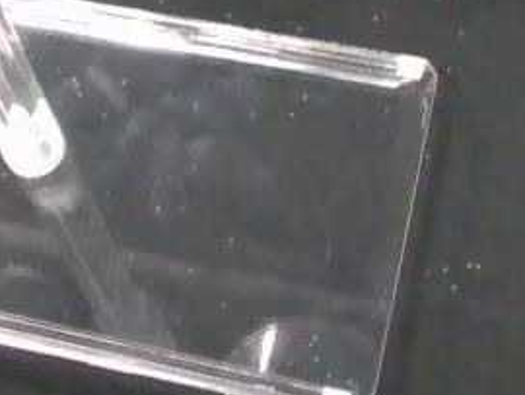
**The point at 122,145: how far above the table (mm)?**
It's 0 millimeters up.

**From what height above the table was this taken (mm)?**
The camera is at 278 millimeters.

